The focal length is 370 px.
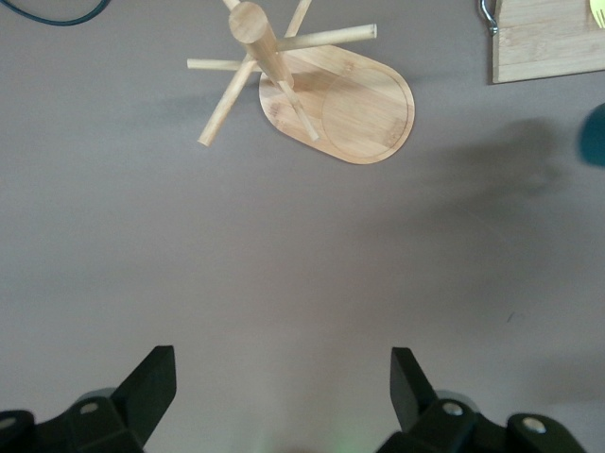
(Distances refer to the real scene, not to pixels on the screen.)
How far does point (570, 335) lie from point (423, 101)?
0.45 m

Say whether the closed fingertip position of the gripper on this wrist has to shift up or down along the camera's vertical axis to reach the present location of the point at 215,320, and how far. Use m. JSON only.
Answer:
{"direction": "down", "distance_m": 0.086}

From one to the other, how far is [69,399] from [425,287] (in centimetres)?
65.3

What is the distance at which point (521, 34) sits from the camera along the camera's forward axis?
468 millimetres

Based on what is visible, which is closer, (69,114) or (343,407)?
(69,114)

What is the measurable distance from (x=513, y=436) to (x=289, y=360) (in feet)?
1.82

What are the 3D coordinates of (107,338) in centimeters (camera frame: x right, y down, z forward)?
(-33.6, 18.3, 61.6)

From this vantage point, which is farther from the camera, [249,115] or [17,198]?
[17,198]

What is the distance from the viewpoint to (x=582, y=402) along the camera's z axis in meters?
0.62

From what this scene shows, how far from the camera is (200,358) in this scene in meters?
0.62

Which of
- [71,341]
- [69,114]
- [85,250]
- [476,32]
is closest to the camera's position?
[476,32]

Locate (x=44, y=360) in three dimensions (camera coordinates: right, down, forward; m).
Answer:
(-0.453, 0.225, 0.631)

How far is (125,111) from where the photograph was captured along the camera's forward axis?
1.713 ft

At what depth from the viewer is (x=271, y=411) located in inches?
25.36

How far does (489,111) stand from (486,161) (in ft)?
0.23

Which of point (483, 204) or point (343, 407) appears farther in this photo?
point (343, 407)

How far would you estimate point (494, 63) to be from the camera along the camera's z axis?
0.48 meters

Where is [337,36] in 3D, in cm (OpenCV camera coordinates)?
(2.4, -14.2, 26.6)

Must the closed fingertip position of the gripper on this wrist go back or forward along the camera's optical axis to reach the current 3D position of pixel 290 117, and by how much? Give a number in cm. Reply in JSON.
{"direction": "forward", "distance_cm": 34.3}

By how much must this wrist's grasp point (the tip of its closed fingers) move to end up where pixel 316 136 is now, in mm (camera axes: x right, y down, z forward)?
(21, -161, 220)

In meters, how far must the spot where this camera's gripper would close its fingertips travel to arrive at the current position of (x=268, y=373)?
0.50

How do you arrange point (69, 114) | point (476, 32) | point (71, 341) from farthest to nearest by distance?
point (71, 341) → point (69, 114) → point (476, 32)

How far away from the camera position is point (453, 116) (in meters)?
0.51

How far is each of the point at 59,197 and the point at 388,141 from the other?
0.50 metres

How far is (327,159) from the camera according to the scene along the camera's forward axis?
53.2cm

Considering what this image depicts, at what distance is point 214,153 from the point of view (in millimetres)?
534

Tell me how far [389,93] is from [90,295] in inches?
22.11
